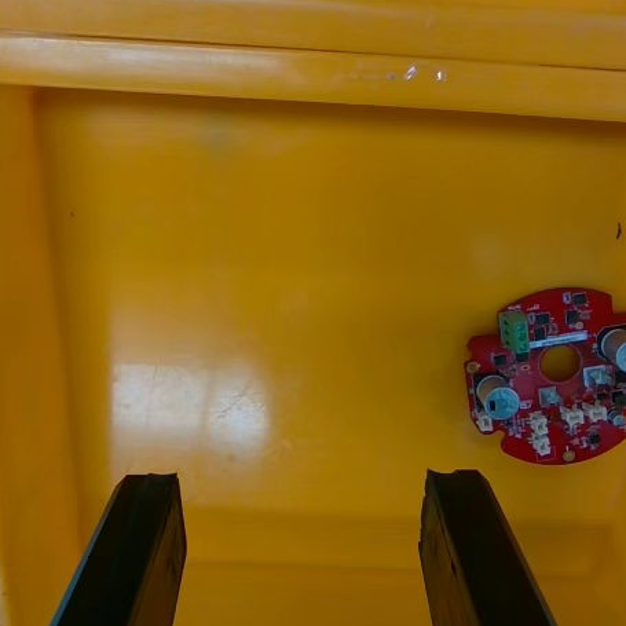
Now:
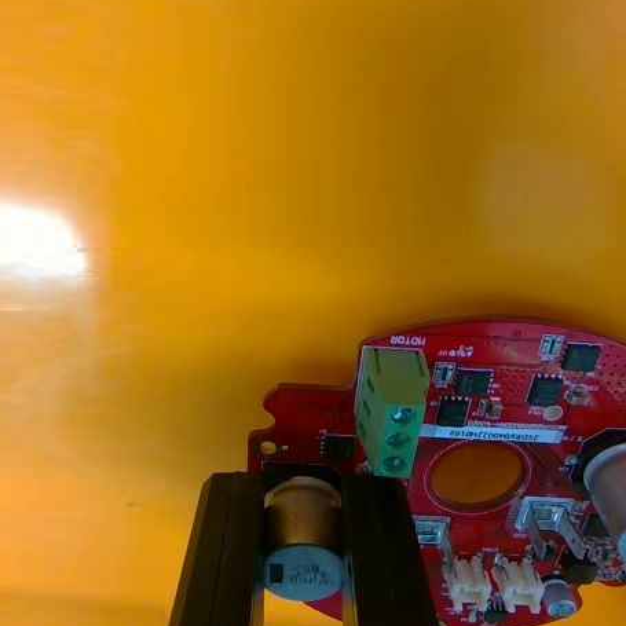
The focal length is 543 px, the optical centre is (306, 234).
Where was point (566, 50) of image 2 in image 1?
[523, 188]
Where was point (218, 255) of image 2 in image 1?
[416, 282]
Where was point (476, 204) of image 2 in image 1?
[508, 245]
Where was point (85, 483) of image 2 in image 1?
[356, 418]
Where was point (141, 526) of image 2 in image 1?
[382, 445]
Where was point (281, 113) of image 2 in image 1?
[434, 225]
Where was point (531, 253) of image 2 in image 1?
[535, 260]
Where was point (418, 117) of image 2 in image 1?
[480, 218]
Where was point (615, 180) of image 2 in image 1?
[556, 227]
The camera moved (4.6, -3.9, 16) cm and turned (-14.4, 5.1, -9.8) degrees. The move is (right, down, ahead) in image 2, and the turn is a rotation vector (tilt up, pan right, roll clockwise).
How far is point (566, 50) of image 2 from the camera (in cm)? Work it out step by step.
Same point in image 1: (523, 188)
Lens distortion: small
With the camera's turn undone = (523, 188) rotated by (14.4, -5.1, 9.8) degrees = (494, 84)
Disparity in x = 494 - 566 = -72 px
Pixels from centre = 494 - 306 = 188 px
Depth = (focal length · move right - pixels from centre · move ahead) / disparity = (543 · 4.6 - 188 · 16) / (-72) = (2497.8 - 3008) / (-72) = -510.2 / (-72) = 7.1 cm
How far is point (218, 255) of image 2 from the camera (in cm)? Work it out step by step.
Same point in image 1: (416, 282)
Lens distortion: small
With the camera's turn undone = (416, 282) rotated by (14.4, -5.1, 9.8) degrees = (369, 159)
Disparity in x = 369 - 218 = 151 px
Pixels from centre = 369 - 306 = 63 px
Depth = (focal length · move right - pixels from centre · move ahead) / disparity = (543 · 4.6 - 63 · 16) / 151 = (2497.8 - 1008) / 151 = 1489.8 / 151 = 9.9 cm
